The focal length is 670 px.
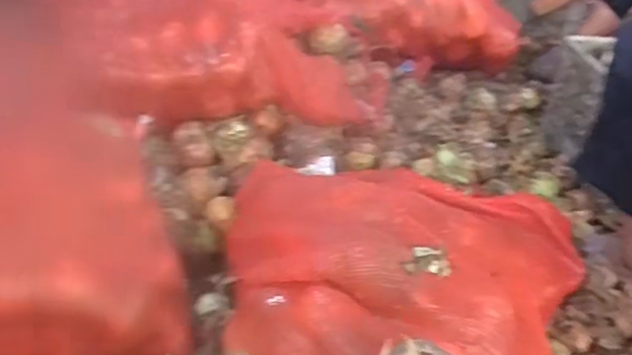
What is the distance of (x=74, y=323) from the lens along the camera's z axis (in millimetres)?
728

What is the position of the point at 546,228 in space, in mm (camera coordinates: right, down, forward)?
(329, 75, 999)

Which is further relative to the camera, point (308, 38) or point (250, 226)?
point (308, 38)

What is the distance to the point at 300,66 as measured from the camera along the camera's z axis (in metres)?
1.417

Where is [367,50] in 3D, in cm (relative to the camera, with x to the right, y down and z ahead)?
(12.5, -31.3, 169.9)

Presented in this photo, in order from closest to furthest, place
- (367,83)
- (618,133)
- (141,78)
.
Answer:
(618,133)
(141,78)
(367,83)

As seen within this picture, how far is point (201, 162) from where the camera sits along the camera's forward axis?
1.330 m

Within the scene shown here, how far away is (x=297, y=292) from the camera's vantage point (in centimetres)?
85.8

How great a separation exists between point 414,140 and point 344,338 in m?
0.703

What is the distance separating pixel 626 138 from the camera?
105.0 cm

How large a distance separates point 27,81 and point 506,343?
69.3cm

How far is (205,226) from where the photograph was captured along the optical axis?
1.098 meters

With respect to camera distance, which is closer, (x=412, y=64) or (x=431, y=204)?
(x=431, y=204)

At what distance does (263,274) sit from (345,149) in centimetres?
53.6

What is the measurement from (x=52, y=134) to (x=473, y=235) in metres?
0.583

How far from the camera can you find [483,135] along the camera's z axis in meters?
1.508

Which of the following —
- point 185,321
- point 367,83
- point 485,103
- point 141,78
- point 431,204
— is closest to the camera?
point 185,321

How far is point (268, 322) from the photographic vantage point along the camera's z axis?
0.881 m

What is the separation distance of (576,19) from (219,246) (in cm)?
160.1

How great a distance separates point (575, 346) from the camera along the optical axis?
42.88 inches

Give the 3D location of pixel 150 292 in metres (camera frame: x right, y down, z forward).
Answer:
(-0.208, 0.145, 0.824)

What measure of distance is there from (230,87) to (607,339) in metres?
0.825

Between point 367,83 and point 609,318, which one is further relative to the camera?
point 367,83
